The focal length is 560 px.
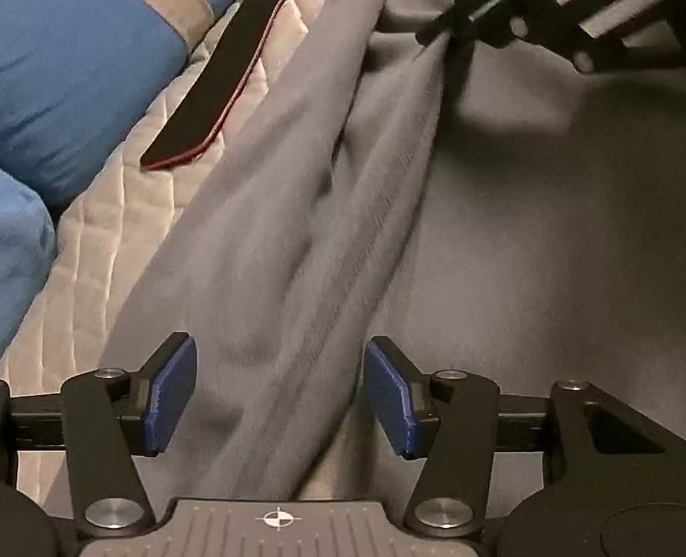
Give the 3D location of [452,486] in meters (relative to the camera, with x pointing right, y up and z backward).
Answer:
(0.015, -0.027, -0.068)

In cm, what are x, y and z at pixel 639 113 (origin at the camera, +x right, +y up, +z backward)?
(11.1, 5.7, -17.9)

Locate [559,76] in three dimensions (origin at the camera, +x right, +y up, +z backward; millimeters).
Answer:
(91, 80, -207)

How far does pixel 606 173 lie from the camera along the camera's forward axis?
7.01 inches

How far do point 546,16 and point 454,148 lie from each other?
67 mm

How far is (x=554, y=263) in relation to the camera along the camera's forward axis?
6.88 inches

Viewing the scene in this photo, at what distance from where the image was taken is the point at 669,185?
162 millimetres

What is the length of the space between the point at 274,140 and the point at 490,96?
100 mm

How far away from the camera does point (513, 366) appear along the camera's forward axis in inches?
6.50

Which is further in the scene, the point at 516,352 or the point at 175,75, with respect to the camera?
the point at 175,75

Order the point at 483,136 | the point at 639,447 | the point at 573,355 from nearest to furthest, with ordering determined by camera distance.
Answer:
the point at 639,447 < the point at 573,355 < the point at 483,136

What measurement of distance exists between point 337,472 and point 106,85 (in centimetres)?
35.6

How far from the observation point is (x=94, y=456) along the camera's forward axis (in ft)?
0.244

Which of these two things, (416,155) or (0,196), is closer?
(416,155)

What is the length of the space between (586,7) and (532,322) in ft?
0.348

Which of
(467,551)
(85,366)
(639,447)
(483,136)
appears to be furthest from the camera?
(85,366)

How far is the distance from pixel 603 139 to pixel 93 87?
36.8cm

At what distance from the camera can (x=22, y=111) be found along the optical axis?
358 millimetres

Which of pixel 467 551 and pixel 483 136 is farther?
pixel 483 136

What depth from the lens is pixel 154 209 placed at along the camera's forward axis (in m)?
0.343

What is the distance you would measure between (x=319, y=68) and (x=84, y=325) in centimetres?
20.3

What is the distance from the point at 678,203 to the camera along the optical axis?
0.158 meters

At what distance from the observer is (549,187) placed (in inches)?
7.45
